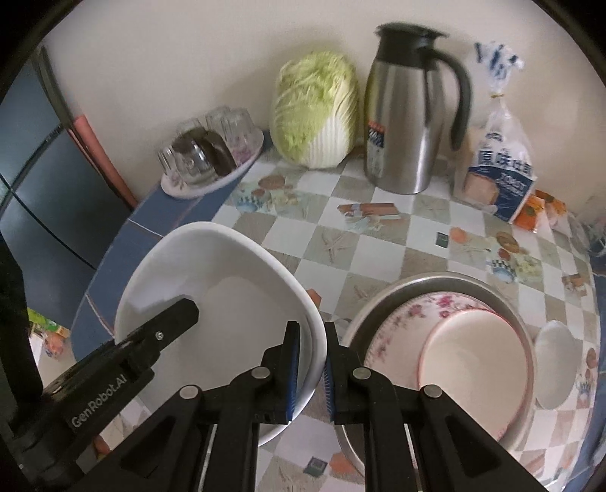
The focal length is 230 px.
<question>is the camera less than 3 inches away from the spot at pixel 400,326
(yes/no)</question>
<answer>no</answer>
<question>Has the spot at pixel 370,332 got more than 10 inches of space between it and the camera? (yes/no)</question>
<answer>no</answer>
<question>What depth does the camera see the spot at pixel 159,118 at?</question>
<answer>22.4 inches</answer>
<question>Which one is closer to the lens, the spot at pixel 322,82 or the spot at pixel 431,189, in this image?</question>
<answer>the spot at pixel 322,82</answer>
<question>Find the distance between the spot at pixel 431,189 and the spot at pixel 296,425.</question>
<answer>16.4 inches</answer>
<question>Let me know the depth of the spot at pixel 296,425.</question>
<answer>8.5 inches</answer>
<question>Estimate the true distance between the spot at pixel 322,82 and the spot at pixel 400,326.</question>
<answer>12.8 inches</answer>
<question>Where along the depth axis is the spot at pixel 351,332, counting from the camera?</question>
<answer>8.1 inches</answer>
